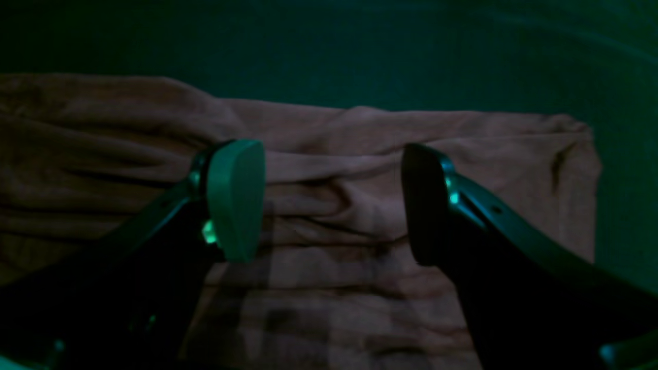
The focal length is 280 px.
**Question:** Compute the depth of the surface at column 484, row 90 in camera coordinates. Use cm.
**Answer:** From the lens, the surface at column 484, row 90 is about 20.2 centimeters away.

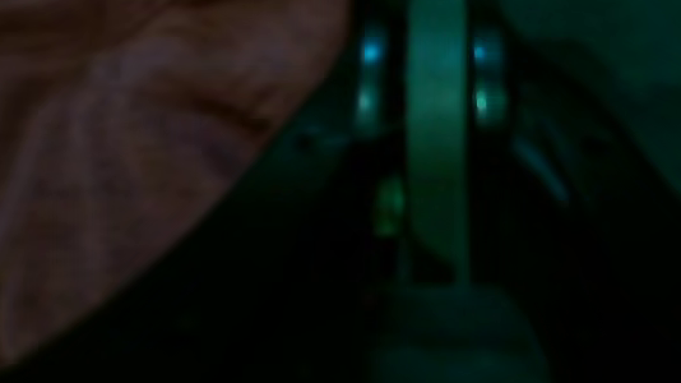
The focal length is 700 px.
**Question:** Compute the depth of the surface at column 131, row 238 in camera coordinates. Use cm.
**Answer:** From the lens, the surface at column 131, row 238 is about 23.3 centimeters away.

